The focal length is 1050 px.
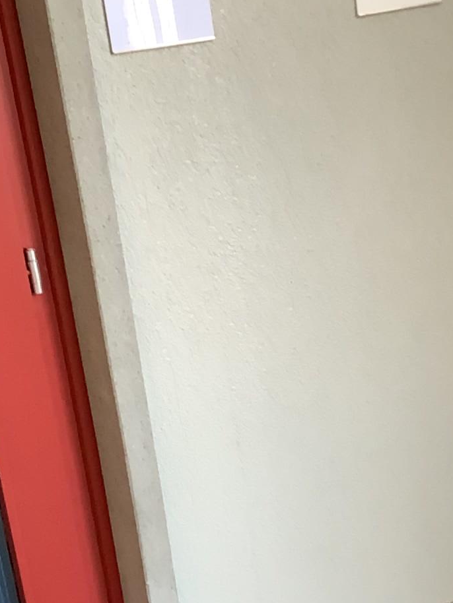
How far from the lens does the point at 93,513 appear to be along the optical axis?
2.26m

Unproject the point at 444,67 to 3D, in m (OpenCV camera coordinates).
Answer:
(0.48, -0.51, 2.31)

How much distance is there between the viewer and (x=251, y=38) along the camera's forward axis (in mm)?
2091

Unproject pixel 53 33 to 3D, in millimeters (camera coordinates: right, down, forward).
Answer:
(-313, -486, 1908)

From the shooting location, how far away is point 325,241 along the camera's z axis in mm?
2258

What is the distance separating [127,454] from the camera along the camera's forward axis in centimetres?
215

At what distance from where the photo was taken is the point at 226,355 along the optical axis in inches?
87.2

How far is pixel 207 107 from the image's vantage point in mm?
2079

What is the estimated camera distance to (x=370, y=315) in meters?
2.35

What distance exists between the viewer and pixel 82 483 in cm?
223

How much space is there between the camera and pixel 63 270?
2070 mm
